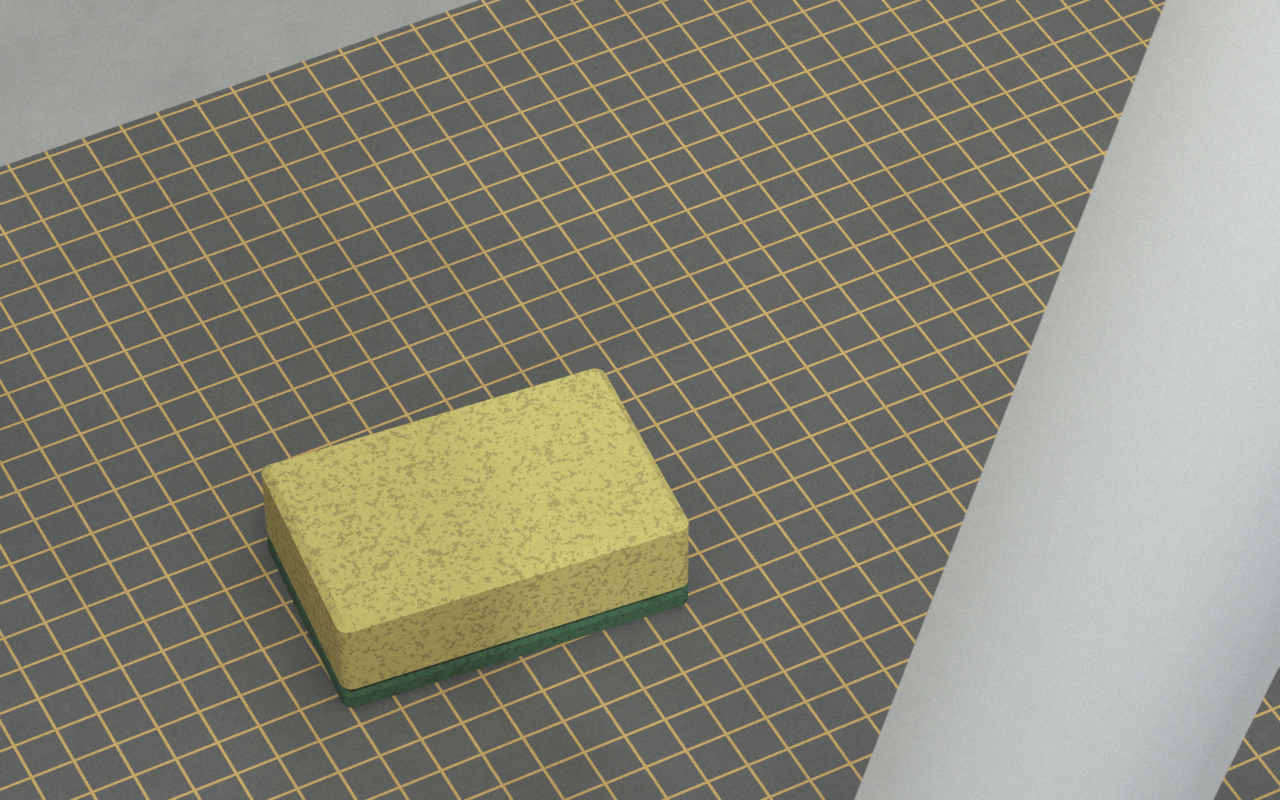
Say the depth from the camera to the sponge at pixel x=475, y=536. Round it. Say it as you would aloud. One hundred twenty-one centimetres.
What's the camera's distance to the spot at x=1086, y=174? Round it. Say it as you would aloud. One hundred thirty-four centimetres.
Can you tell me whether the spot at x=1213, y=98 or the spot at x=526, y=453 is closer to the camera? The spot at x=1213, y=98.
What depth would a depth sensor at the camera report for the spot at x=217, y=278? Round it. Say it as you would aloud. One hundred thirty-one centimetres.
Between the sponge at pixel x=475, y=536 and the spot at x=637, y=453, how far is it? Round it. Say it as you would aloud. Five centimetres.
